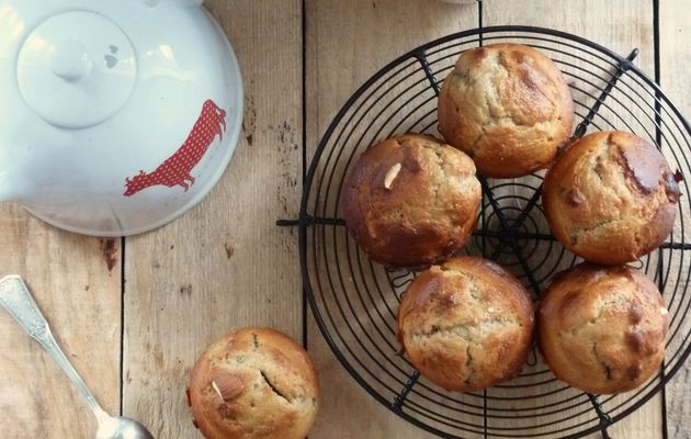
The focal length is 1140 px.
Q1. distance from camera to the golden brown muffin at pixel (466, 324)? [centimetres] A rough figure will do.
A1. 58 centimetres

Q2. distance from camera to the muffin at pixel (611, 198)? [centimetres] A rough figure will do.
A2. 59 centimetres

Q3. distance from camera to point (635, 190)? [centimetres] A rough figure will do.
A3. 59 centimetres

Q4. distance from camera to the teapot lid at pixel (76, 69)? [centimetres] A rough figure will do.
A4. 53 centimetres

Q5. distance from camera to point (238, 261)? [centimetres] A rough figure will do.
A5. 69 centimetres

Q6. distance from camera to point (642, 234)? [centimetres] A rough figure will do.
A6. 59 centimetres

